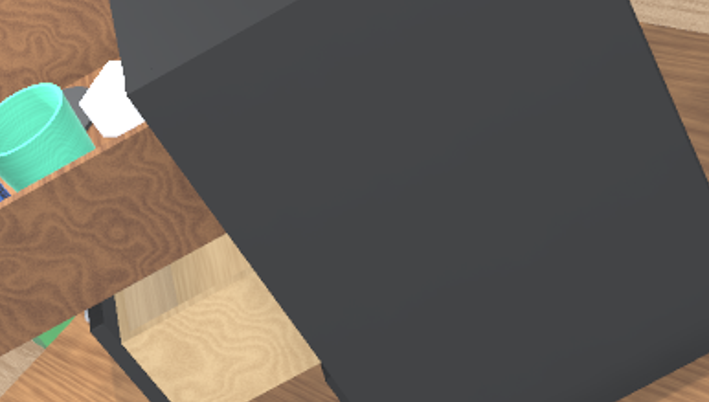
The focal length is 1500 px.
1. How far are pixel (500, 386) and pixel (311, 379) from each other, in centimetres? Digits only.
27.1
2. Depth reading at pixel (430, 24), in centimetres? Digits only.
99.4
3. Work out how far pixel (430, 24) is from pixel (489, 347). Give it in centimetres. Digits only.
29.8
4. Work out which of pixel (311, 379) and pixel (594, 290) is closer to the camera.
pixel (594, 290)
